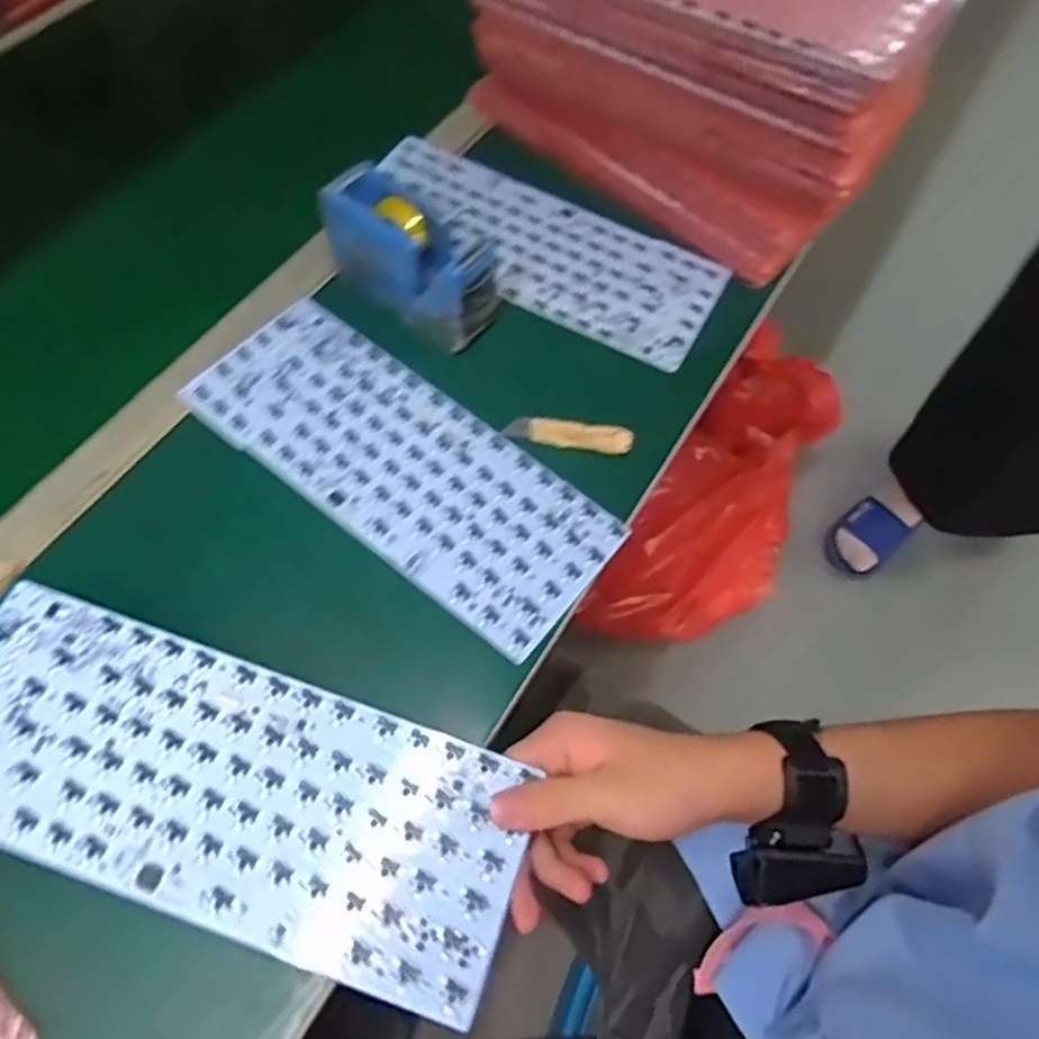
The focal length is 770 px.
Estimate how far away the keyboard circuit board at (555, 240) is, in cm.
64.0
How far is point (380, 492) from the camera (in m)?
0.533
